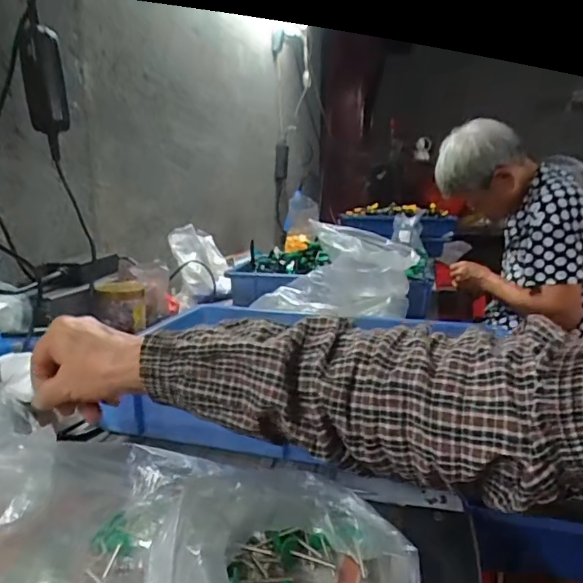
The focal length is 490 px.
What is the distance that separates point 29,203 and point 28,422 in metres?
0.48

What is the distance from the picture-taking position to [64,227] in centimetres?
85.7

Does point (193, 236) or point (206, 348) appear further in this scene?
point (193, 236)

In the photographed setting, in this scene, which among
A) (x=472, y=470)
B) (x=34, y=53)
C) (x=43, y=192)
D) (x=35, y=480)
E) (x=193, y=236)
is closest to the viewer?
(x=472, y=470)

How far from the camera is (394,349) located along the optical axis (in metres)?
0.31

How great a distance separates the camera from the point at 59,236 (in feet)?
2.80

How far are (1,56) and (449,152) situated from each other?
2.848 feet

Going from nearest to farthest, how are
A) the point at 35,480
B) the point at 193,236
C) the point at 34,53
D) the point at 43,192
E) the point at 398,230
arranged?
the point at 35,480
the point at 34,53
the point at 43,192
the point at 193,236
the point at 398,230

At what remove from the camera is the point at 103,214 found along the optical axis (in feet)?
3.24

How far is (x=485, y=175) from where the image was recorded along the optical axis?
46.79 inches

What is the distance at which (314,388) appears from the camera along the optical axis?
0.31 meters

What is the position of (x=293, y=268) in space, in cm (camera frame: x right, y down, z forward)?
(0.5, -5.2, 110.0)

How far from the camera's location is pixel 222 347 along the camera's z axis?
330 mm

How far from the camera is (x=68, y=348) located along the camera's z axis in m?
0.37

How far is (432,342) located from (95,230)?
0.84 meters

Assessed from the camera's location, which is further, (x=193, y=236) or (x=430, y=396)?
(x=193, y=236)

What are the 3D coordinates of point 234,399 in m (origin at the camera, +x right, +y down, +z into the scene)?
(-0.039, 0.074, 0.335)

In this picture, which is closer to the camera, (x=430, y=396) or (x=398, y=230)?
(x=430, y=396)

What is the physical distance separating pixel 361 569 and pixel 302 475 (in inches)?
2.72

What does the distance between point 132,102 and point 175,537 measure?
3.605 feet

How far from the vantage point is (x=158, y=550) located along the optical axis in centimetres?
25.3

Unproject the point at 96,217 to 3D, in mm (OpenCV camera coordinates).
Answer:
(-388, -148, 980)

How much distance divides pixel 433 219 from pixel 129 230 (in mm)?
1122
